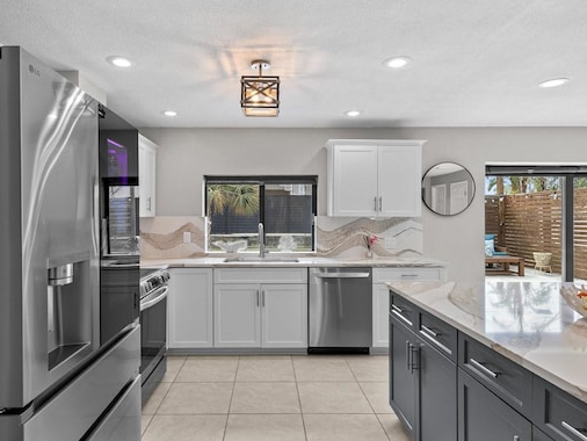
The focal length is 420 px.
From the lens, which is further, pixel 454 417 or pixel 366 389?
pixel 366 389

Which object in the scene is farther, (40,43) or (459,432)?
(40,43)

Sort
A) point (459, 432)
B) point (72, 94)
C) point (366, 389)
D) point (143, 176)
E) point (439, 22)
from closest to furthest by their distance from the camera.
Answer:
point (72, 94) < point (459, 432) < point (439, 22) < point (366, 389) < point (143, 176)

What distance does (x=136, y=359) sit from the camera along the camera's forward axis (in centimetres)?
190

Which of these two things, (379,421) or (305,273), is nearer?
(379,421)

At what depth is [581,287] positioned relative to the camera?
2081mm

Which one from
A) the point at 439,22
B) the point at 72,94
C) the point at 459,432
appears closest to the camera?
the point at 72,94

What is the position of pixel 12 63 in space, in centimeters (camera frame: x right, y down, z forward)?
(-68, -38, 97)

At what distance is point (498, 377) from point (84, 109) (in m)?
1.71

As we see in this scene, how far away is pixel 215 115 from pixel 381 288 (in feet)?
7.81

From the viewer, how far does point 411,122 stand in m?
4.59

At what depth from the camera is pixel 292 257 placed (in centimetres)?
478

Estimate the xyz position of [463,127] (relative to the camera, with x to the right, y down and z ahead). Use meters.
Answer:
(1.90, -1.05, 4.84)

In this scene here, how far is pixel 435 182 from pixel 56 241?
436cm

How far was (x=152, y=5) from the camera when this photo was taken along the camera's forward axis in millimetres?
1968

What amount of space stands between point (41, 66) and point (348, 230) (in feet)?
13.1

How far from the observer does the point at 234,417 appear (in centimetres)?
280

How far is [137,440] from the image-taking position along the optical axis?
1.87m

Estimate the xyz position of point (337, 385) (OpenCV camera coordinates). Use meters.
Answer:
(0.34, 1.33, 3.38)

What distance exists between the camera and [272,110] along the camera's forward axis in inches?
105

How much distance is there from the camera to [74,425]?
127 centimetres

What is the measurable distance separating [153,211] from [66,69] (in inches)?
77.4

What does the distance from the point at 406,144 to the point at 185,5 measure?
3.03 m
